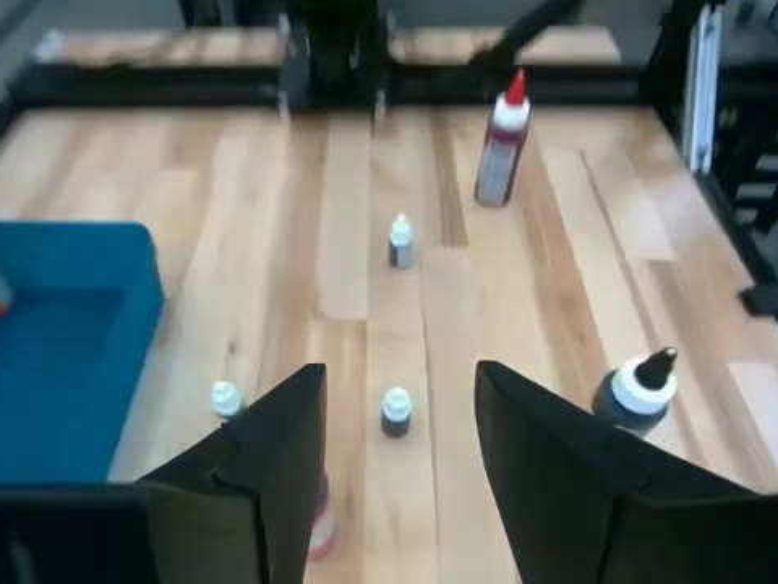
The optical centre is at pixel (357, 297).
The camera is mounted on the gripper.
Please determine the vector pointing from the gripper's fingertips to the red-topped bottle, with components in centimeters along the camera axes (x forward, y left, z up). -> 32.3, -11.6, 16.9
